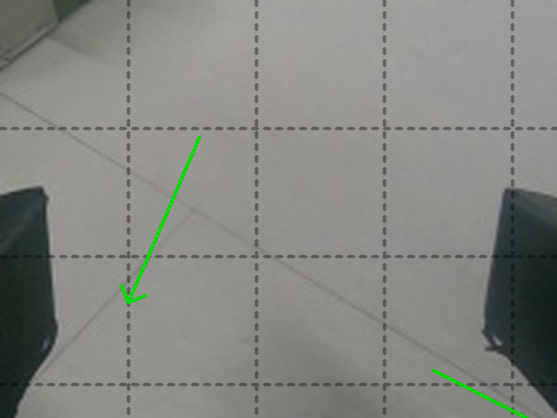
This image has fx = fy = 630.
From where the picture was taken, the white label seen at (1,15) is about 0.177 m away.
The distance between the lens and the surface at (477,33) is 0.210 m.
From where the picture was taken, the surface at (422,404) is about 0.138 m away.
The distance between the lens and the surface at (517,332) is 0.095 m.
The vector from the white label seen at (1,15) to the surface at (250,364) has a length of 0.123 m.
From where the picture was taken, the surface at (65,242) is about 0.155 m away.
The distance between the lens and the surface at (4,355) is 0.077 m.
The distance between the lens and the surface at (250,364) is 0.140 m.
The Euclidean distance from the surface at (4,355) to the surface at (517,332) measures 0.071 m.
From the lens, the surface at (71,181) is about 0.166 m away.
